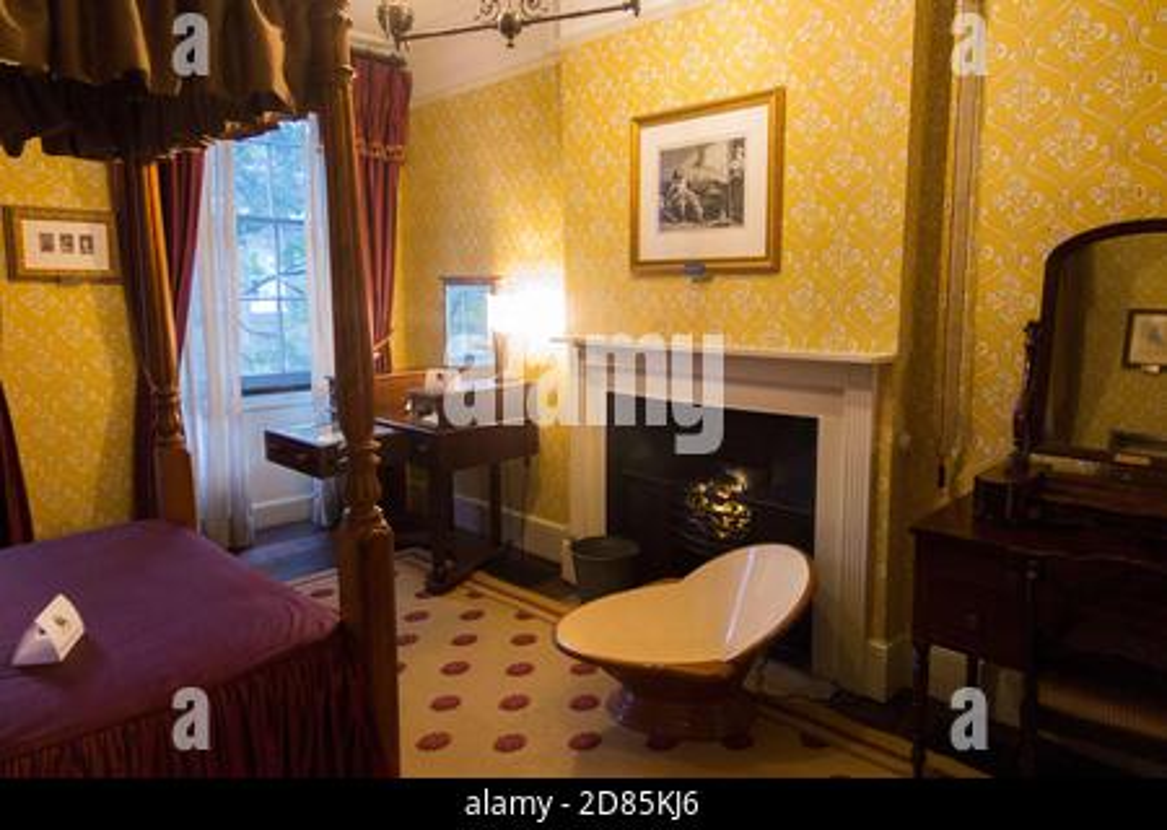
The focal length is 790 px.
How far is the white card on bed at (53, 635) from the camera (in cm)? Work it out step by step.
Opposite edges: (67, 596), (14, 667)
Actual size ≈ 18.3 cm
Size in pixels = sqrt((67 - 14)^2 + (667 - 596)^2) = 89 px
Depth = focal length * actual size / size in pixels = 790 * 18.3 / 89 = 162.4 cm
